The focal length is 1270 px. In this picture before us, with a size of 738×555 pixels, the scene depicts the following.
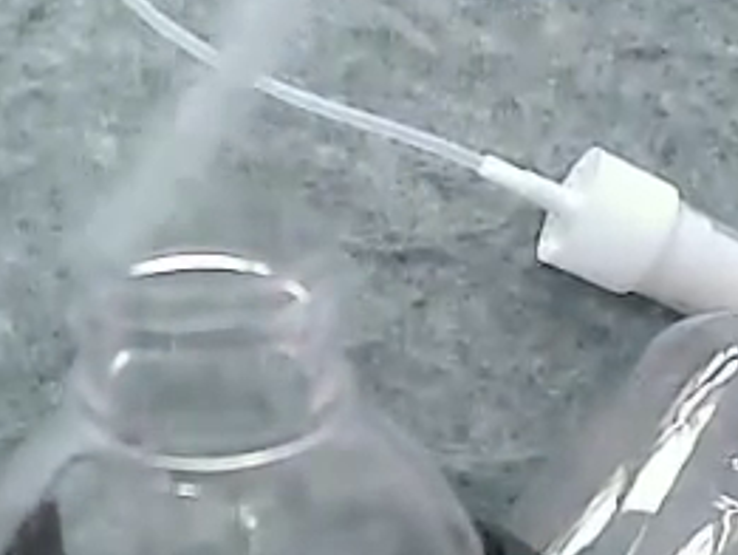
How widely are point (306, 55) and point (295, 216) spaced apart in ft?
0.122

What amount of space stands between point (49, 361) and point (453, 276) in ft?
0.243

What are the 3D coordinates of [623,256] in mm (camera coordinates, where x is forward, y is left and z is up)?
(228, -45, 4)

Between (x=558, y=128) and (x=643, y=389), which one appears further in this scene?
(x=558, y=128)

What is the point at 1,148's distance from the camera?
0.729ft

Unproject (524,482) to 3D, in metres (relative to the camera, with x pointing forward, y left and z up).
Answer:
(0.215, -0.026, -0.034)

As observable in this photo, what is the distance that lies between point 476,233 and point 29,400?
87 millimetres

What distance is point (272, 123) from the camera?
9.41 inches

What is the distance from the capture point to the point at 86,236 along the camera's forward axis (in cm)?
21.8

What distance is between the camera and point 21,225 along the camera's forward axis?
21.6 cm

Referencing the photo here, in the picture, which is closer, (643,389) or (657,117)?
(643,389)

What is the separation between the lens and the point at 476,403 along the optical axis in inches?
8.67

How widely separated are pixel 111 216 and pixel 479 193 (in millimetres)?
70

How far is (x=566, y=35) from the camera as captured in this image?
26.8 cm

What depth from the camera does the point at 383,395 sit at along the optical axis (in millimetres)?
216

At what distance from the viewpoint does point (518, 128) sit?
0.253 meters

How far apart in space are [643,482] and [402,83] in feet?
0.292

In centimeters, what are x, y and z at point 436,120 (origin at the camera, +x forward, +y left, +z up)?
(24.9, -1.3, 3.0)

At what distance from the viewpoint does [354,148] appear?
0.789 feet

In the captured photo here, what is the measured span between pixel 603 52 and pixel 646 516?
0.331 ft
